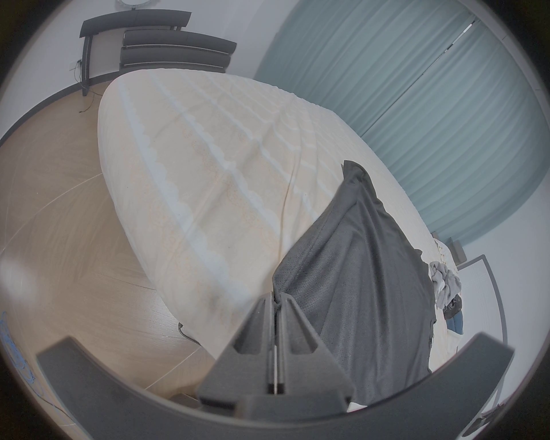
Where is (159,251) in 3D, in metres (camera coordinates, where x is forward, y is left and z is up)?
(0.101, 0.094, -0.025)

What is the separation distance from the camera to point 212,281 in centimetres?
10.7

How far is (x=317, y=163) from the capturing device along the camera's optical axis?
0.276 m

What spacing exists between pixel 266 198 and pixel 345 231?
0.121 m

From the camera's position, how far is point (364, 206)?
27.1 cm

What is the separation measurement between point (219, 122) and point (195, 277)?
22.2cm

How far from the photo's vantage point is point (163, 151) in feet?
0.430

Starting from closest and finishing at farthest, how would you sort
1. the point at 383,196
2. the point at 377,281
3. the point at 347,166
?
1. the point at 377,281
2. the point at 347,166
3. the point at 383,196

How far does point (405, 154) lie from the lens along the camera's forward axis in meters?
1.060

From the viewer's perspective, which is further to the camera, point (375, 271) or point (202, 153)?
point (375, 271)

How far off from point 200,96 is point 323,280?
0.361m

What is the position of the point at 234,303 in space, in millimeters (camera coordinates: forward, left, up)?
(105, 32, -66)

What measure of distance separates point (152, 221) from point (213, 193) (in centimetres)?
6.3

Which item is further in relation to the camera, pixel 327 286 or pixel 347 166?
pixel 347 166

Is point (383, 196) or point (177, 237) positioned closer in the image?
point (177, 237)

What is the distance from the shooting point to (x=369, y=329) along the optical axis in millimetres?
139

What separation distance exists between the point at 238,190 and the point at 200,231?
61 millimetres

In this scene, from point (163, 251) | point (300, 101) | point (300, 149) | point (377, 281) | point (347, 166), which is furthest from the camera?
point (300, 101)

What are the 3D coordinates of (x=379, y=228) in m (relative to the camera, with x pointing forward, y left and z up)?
(0.263, -0.213, -0.018)

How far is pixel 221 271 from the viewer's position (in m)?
0.112

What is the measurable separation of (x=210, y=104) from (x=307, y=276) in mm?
315

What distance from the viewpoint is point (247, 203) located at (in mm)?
153

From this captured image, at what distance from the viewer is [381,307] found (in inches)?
6.61
